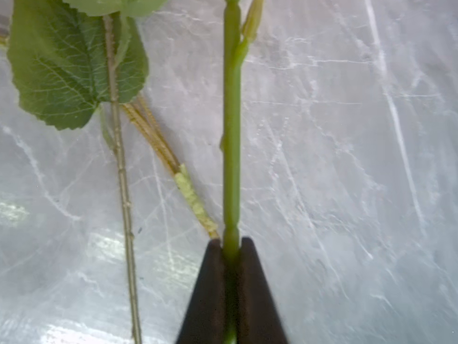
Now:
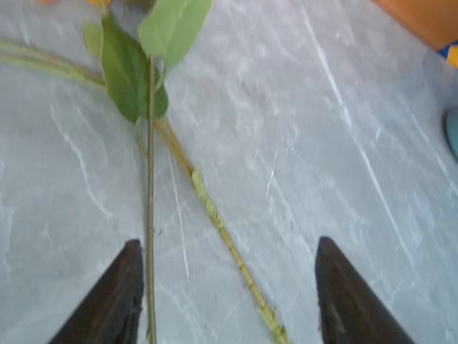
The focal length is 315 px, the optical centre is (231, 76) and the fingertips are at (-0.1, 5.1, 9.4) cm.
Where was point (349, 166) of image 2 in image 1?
[374, 126]
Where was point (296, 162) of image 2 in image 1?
[310, 128]
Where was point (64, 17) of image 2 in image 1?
out of view
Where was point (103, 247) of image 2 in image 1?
[71, 254]
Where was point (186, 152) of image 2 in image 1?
[170, 136]
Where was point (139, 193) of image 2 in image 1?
[112, 189]
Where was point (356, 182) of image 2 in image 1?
[378, 144]
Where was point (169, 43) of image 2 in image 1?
out of view
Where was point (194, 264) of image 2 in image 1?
[180, 258]
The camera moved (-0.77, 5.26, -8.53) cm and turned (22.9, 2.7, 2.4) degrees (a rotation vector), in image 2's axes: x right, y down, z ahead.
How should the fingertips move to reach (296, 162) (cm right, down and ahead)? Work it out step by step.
Match in image 1: (310, 128)
Lens distortion: small
Without the rotation = (310, 128) rotated by (-22.9, -2.7, -2.4) degrees = (311, 269)
Shift in y = 269 - 162 = 107 px
Pixels from centre = 269 - 76 = 193 px
Depth = (focal length · move down - pixels from centre · move ahead) / shift = (315 · 5.26 - 193 · (-8.53)) / 107 = (1656.9 - (-1646.29)) / 107 = 3303.19 / 107 = 30.9 cm
Right of the camera ≈ 6.4 cm
Down from the camera ≈ 7.9 cm
Offset = (right, down, depth) - fingertips = (6.4, 7.9, 30.9) - (-0.1, 5.1, 9.4) = (6.5, 2.8, 21.5) cm
Between the fingers? no
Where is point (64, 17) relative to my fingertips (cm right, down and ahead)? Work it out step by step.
Match in image 1: out of view, so can't triangulate
Depth by eye ≈ 25.7 cm
Right of the camera ≈ -13.6 cm
Down from the camera ≈ -4.5 cm
Offset = (right, down, depth) - fingertips = (-13.6, -4.5, 25.7) - (-0.1, 5.1, 9.4) = (-13.5, -9.6, 16.3) cm
Between the fingers? no
